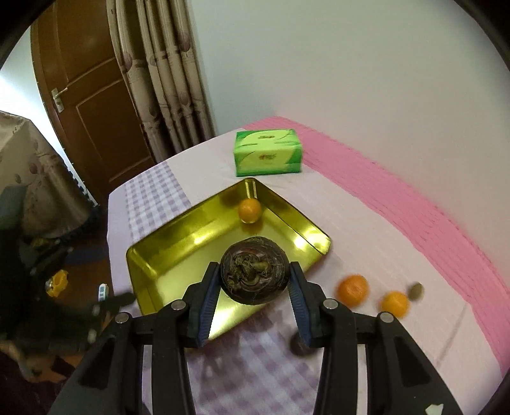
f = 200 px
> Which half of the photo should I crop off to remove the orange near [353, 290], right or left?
right
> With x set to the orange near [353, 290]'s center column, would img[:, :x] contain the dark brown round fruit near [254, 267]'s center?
yes
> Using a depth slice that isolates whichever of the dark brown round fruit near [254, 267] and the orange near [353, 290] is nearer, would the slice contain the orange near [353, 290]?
no
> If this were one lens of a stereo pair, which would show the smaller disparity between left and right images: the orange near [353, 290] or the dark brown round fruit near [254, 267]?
the orange
